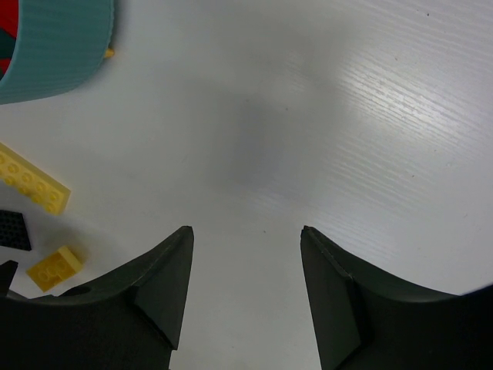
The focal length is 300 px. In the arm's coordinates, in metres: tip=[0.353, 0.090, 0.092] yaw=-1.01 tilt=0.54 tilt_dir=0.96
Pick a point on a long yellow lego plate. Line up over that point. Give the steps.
Long yellow lego plate: at (19, 173)
Spot straight below the gripper: (277, 169)
Error right in the image ≈ -0.254 m
Error up in the image ≈ -0.017 m
Image right, in the arm's axes = (cos(yaw), sin(yaw)) = (cos(-1.01), sin(-1.01)) = (0.532, -0.847)
Image up, in the arm's axes = (-sin(yaw), cos(yaw)) = (0.847, 0.532)
Move = error right · image right + error up · image up = -0.254 · (0.532, -0.847) + (-0.017) · (0.847, 0.532) = (-0.150, 0.206) m
New position = tip + move = (0.353, 0.090) + (-0.150, 0.206) = (0.203, 0.296) m
Distance to move = √((-0.150)² + 0.206²) = 0.255 m
Lined up already (within 0.02 m)? 0.255 ≥ 0.02, so no
